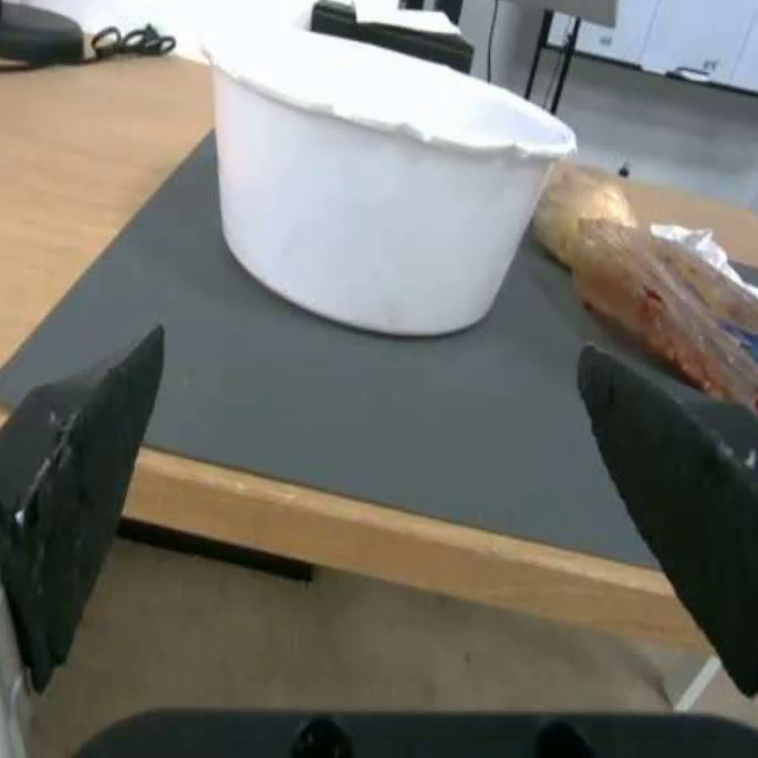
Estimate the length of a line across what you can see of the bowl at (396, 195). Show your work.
Actual span ≈ 18.4 cm
Opposite edges: (214, 142), (523, 233)
Apparent span = √((523 - 214)² + (233 - 142)²) = 322 px
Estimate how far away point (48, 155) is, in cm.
41.9
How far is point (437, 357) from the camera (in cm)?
30.8
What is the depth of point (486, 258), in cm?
30.4
